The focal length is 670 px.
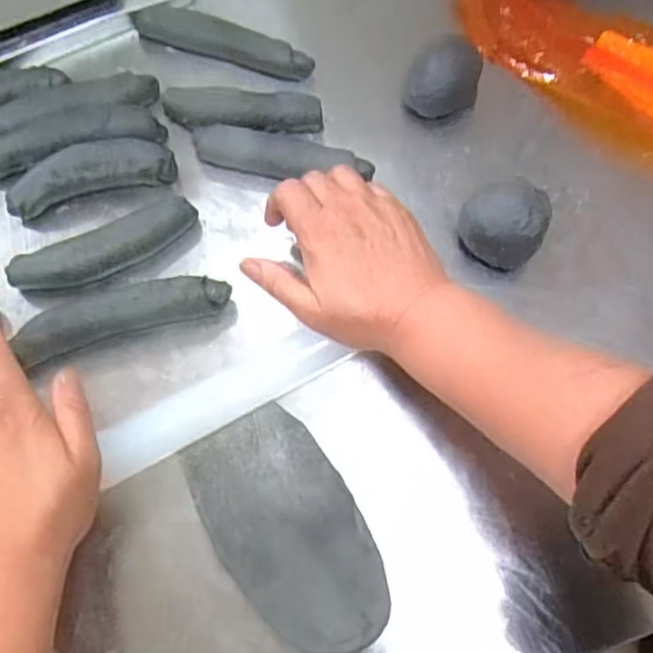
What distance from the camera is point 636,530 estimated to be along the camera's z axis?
0.884 feet

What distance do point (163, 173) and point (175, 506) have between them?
23.7 cm

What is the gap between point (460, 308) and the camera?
369 millimetres

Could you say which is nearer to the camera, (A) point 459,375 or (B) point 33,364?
(A) point 459,375

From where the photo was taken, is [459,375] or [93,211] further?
[93,211]

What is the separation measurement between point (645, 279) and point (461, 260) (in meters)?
0.131

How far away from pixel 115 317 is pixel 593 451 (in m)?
0.293

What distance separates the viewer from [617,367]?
30.3 cm

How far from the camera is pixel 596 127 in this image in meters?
0.512

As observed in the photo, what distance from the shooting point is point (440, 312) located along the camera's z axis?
37.1cm

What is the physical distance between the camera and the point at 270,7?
0.613 m

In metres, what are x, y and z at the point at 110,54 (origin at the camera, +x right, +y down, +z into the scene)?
(-0.180, -0.227, 0.564)

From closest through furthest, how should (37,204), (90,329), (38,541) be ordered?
(38,541) < (90,329) < (37,204)

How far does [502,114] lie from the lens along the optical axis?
0.524m

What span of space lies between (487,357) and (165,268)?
0.239m

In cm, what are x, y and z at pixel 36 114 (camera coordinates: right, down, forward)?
(-21.6, -15.8, 50.2)

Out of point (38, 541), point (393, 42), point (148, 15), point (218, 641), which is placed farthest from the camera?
point (393, 42)

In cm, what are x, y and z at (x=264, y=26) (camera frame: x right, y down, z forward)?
(-5.7, -27.7, 62.1)

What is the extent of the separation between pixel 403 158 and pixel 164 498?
0.311 metres

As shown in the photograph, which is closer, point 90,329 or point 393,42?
point 90,329

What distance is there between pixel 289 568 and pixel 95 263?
23.3 centimetres

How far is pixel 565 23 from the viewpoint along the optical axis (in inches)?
21.66

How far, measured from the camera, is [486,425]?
0.335 metres
